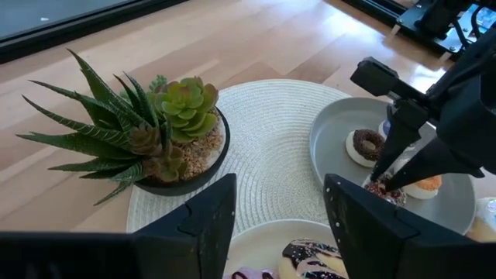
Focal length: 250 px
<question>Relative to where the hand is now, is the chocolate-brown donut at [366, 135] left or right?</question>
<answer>right</answer>
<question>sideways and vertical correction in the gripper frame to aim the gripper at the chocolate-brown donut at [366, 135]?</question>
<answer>right: 13.2 cm, then down: 4.1 cm</answer>
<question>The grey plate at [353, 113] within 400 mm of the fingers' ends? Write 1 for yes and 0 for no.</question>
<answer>1</answer>
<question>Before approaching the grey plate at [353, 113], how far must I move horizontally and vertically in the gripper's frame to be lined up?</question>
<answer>right: 13.4 cm, then down: 2.6 cm</answer>
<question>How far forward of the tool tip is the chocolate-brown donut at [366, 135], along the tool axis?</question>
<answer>19.7 cm</answer>
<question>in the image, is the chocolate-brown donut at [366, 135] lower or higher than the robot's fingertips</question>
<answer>higher</answer>
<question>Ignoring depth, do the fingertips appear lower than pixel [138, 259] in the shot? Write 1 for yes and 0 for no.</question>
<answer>0</answer>
